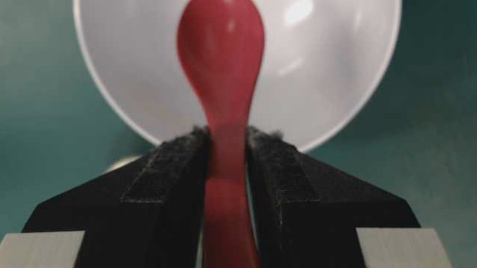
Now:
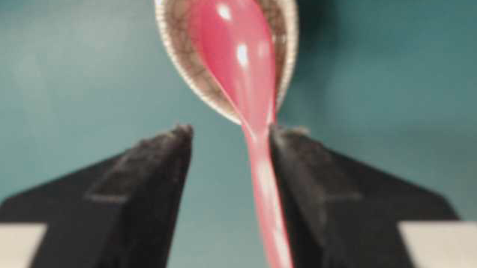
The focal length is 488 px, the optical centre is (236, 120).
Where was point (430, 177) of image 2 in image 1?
out of view
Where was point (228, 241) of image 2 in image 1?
out of view
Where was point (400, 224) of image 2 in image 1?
on the gripper
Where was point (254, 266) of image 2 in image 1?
out of view
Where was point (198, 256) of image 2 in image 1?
out of view
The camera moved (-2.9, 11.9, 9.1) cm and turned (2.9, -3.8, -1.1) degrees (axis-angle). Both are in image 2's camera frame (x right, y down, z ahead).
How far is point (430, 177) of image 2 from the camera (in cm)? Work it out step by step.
Same point in image 1: out of view, so can't triangulate
Estimated depth ≈ 22.7 cm
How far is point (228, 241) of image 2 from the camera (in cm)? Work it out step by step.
Same point in image 1: out of view, so can't triangulate
Estimated depth ≈ 25.9 cm
